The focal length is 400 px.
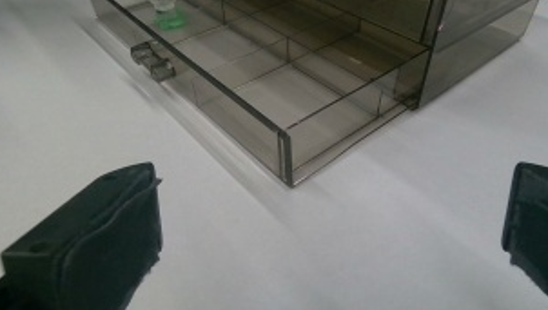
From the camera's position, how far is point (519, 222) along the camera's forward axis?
0.085 m

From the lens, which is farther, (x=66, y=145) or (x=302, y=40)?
(x=302, y=40)

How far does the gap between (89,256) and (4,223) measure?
0.428ft

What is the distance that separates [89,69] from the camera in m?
0.252

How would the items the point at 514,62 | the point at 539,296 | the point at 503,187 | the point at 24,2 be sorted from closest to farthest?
the point at 539,296 < the point at 503,187 < the point at 514,62 < the point at 24,2

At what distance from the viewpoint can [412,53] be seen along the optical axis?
195 millimetres

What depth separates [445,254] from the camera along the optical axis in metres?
0.144

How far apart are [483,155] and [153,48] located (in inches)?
7.27

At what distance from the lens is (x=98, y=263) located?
66 mm

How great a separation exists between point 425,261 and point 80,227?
12.0 cm

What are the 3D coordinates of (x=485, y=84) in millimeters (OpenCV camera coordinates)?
(127, -43, 228)

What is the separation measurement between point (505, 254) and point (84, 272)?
14.2 centimetres

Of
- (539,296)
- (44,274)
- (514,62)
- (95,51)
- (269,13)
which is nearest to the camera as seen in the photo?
(44,274)

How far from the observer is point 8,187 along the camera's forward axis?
0.593 feet

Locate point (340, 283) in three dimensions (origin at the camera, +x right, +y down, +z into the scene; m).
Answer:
(0.024, 0.046, 0.138)

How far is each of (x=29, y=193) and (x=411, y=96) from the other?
7.45 inches

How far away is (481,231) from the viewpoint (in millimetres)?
150

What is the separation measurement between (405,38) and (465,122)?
2.14 inches

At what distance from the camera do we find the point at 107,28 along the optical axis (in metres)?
0.293

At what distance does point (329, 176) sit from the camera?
177 mm

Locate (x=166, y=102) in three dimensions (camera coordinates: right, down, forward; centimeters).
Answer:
(-6.0, -2.9, 22.4)

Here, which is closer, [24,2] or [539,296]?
[539,296]

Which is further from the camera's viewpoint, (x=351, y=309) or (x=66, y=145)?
(x=66, y=145)
